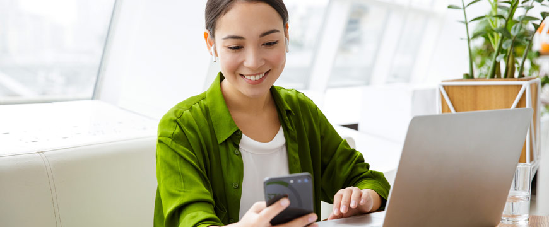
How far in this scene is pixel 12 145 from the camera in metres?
1.43

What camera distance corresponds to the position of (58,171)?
1.39 metres

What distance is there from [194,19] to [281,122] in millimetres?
1534

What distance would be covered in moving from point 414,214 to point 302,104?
0.64m

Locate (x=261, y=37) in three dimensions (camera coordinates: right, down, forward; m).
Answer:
(-0.03, -0.17, 1.09)

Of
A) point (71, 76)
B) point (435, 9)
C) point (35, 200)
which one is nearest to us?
point (35, 200)

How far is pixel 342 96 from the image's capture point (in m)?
5.10

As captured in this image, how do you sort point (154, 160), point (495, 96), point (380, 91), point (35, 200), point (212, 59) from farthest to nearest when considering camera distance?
point (380, 91) > point (212, 59) > point (495, 96) > point (154, 160) > point (35, 200)

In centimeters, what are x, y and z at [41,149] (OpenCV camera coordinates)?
(-67, 10, 140)

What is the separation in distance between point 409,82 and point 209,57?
4706 mm

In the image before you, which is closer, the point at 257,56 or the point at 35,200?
the point at 257,56

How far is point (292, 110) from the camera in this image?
1352mm

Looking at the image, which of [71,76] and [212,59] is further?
[71,76]

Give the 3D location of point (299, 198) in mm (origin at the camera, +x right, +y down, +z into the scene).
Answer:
(38, 131, 751)

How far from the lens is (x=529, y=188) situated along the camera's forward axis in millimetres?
1091

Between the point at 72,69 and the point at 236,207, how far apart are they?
7.67 feet

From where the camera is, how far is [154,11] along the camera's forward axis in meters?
2.85

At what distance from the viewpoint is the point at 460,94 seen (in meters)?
2.31

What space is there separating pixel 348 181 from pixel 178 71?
5.70 ft

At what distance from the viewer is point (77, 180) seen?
142 centimetres

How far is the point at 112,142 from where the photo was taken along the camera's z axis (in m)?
1.55

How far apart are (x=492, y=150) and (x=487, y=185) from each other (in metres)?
0.08
